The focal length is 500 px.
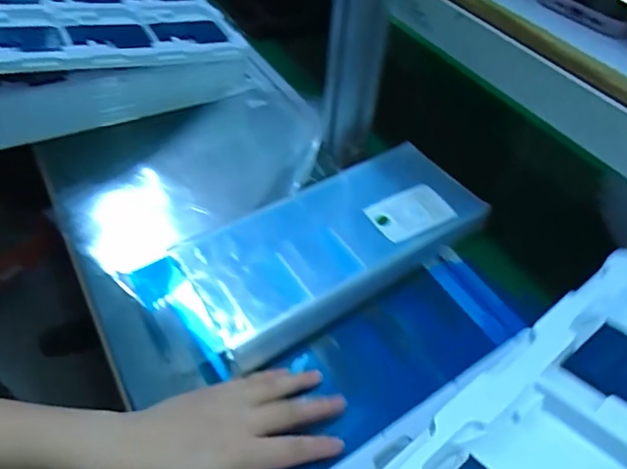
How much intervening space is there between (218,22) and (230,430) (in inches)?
23.31

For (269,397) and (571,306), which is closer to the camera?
(571,306)

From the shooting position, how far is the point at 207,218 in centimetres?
52.6

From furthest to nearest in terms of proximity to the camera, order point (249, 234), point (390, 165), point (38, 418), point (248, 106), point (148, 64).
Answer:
point (248, 106) > point (148, 64) > point (390, 165) > point (249, 234) > point (38, 418)

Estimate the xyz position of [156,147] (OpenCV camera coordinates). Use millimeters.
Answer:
(-195, -108, 618)

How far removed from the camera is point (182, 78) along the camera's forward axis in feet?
2.052

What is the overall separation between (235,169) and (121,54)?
0.184 m

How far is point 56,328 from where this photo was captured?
3.928ft

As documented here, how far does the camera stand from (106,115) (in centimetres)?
62.4

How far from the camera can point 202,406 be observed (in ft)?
1.217

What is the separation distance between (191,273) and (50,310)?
0.963 metres

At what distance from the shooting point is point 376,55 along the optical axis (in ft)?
1.644

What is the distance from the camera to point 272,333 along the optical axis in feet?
1.327

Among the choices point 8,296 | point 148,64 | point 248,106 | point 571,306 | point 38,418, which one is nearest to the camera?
point 571,306

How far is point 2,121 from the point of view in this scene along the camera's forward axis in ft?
1.885

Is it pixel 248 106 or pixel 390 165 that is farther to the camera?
pixel 248 106

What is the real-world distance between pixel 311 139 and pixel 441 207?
192 millimetres

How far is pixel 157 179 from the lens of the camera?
57.0 cm

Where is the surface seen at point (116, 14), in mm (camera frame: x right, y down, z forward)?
(-261, -291, 660)

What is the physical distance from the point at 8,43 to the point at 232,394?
0.470 meters

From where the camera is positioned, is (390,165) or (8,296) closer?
(390,165)

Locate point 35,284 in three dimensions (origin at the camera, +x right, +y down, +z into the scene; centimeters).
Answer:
(-67.7, 12.2, 121.5)

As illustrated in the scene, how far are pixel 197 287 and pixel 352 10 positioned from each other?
29.1 cm
